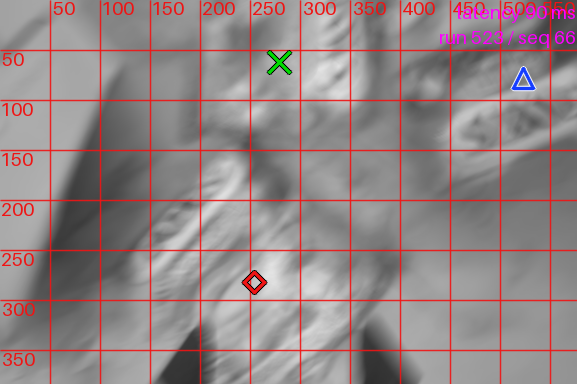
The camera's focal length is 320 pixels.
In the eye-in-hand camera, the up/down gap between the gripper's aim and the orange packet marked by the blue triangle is 43 mm up.
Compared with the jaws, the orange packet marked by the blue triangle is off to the right.
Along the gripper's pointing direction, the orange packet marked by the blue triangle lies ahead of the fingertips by 133 mm.
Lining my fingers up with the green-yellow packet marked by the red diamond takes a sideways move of 17 mm left.
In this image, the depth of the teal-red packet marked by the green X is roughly 234 mm.
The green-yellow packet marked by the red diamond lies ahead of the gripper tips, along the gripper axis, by 86 mm.
